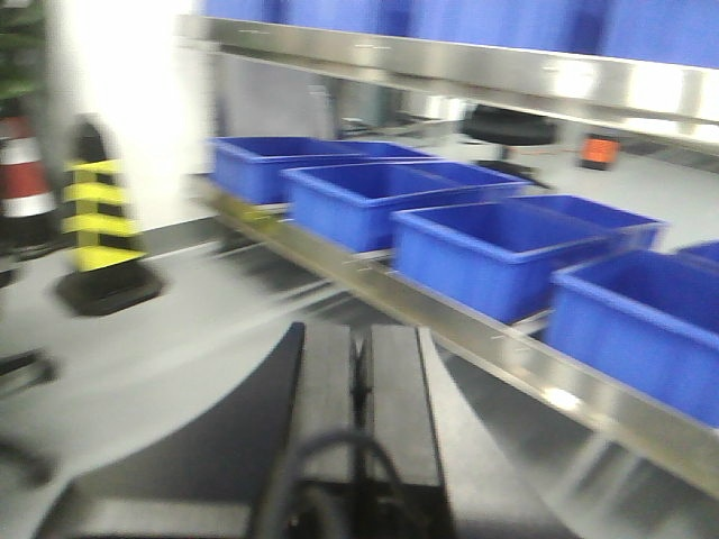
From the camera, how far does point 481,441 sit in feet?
0.28

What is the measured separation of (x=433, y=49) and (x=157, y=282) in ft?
4.62

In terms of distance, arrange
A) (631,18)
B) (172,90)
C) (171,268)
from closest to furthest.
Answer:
(631,18)
(172,90)
(171,268)

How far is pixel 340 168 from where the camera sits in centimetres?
171.8

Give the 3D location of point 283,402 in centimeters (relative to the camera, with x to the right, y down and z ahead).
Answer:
(-1.0, 2.6, 8.9)

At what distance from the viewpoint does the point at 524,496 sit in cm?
7.3

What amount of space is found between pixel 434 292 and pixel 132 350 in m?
0.97

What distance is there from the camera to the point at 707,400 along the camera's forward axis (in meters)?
0.96

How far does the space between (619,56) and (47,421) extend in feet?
4.93

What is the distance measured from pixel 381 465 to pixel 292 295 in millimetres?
1980

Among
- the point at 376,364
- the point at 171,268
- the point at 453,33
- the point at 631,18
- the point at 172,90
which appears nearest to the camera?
the point at 376,364

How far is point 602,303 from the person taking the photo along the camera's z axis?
3.430 feet

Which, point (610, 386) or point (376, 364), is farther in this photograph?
point (610, 386)

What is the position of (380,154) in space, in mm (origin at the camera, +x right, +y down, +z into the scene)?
(138, -363, 2239)

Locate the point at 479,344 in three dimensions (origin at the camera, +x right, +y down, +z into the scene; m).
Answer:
(0.285, 0.216, 1.182)

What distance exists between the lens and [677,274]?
1.37 m

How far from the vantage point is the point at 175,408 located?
145.3 centimetres

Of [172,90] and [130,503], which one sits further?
[172,90]

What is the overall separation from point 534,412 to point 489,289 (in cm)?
54.8

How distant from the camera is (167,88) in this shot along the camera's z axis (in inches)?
70.62

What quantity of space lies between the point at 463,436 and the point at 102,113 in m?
2.16

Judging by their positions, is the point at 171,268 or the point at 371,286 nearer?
the point at 371,286

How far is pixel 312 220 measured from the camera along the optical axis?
152.9 cm
